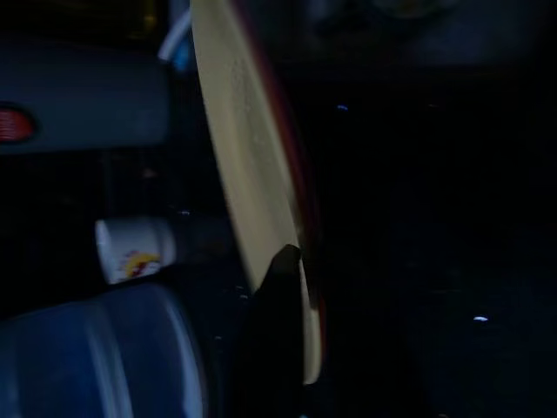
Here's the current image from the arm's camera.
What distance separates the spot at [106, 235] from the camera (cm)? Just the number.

45

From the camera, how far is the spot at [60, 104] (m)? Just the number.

0.37

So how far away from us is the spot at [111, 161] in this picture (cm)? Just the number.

54

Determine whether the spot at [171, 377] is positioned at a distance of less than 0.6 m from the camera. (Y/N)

Y.

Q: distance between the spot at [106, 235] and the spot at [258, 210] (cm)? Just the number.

31

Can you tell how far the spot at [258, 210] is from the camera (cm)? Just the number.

22

